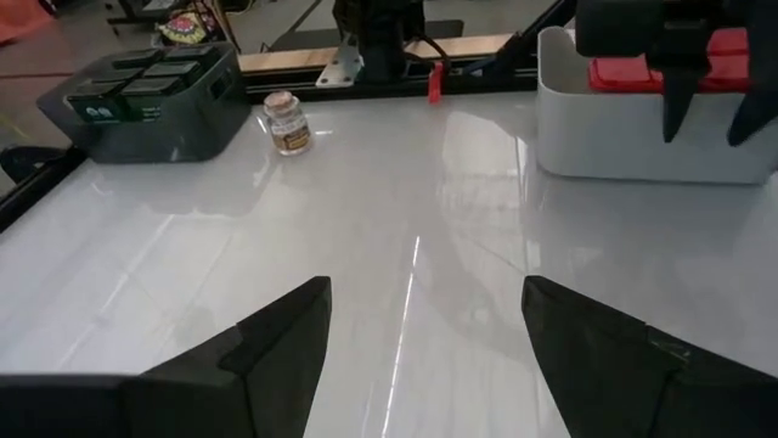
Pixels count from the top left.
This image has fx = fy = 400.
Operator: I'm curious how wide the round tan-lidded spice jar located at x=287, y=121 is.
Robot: about 1.5 in
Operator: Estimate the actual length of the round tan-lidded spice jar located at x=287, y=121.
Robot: about 2.6 in
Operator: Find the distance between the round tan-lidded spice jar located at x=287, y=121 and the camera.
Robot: about 16.0 in
